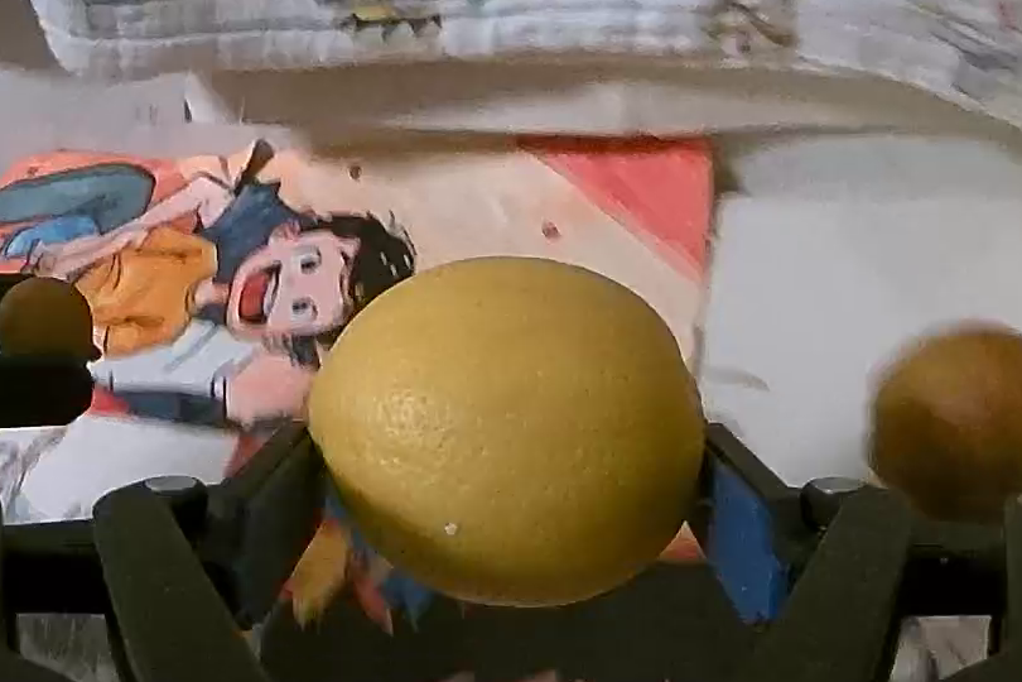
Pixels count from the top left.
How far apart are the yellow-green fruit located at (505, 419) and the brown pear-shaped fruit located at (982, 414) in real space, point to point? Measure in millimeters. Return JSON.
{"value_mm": 150}
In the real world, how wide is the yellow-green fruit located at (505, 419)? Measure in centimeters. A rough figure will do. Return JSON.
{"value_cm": 5}
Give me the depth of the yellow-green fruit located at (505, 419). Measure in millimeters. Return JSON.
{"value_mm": 119}
